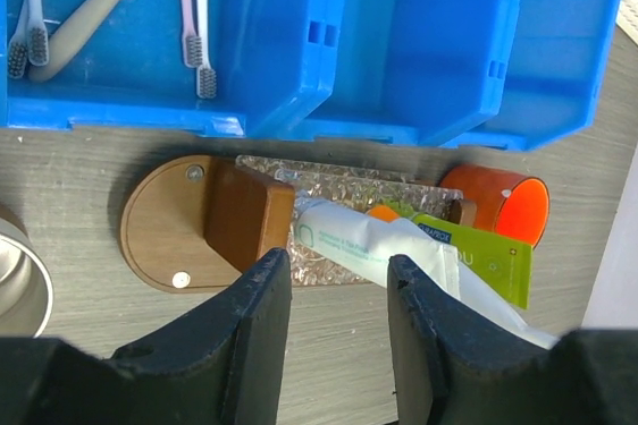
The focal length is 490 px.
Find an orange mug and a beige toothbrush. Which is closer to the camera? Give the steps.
Orange mug: pixel (506, 193), depth ≈ 45.0 cm
Beige toothbrush: pixel (73, 34), depth ≈ 27.7 cm
Depths: 27.7 < 45.0
Closer: beige toothbrush
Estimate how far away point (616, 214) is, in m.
0.794
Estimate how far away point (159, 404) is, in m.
0.049
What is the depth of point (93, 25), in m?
0.283
